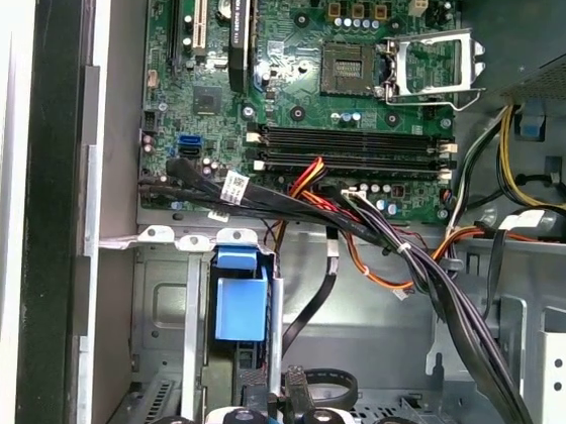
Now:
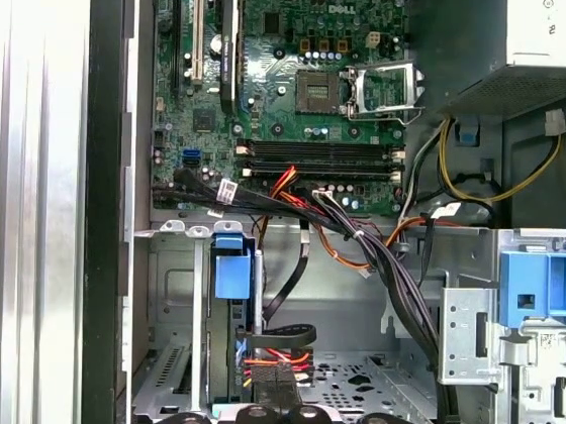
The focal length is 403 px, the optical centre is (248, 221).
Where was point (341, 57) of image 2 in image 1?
[378, 25]
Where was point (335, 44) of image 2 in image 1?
[371, 10]
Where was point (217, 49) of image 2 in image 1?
[226, 13]
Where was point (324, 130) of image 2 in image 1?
[356, 116]
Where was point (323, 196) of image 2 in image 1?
[356, 197]
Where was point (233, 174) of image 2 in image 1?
[242, 167]
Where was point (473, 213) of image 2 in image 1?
hidden
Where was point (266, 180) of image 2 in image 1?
[283, 175]
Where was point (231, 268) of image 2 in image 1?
[240, 295]
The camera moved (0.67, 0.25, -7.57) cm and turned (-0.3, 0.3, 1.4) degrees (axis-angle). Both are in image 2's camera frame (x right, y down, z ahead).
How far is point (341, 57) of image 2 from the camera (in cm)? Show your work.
Match in image 1: (378, 25)
Lens distortion: small
Without the rotation = (378, 25) rotated by (0.3, -0.3, -1.4) degrees = (371, 20)
Parallax in y = 20 - 57 = -37 px
Pixels from centre = 20 - 221 = -201 px
Depth = (focal length * move down - pixels from centre * move ahead) / parallax = (403 * 0.25 - (-201) * (-7.57)) / (-37) = (100.75 - 1521.57) / (-37) = -1420.82 / (-37) = 38.4 cm
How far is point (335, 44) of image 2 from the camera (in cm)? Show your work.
Match in image 1: (371, 10)
Lens distortion: small
Without the rotation = (371, 10) rotated by (0.3, -0.3, -1.4) degrees = (364, 5)
Parallax in y = 5 - 44 = -39 px
Pixels from centre = 5 - 221 = -216 px
Depth = (focal length * move down - pixels from centre * move ahead) / parallax = (403 * 0.25 - (-216) * (-7.57)) / (-39) = (100.75 - 1635.12) / (-39) = -1534.37 / (-39) = 39.3 cm
